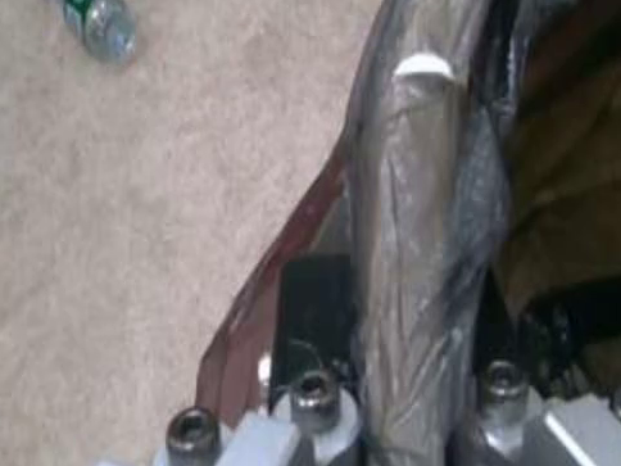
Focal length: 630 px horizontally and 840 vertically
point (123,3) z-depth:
29.3 in
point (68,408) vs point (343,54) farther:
Point (343,54)
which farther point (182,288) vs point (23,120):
Point (23,120)
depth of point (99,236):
24.9 in
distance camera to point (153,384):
21.8 in
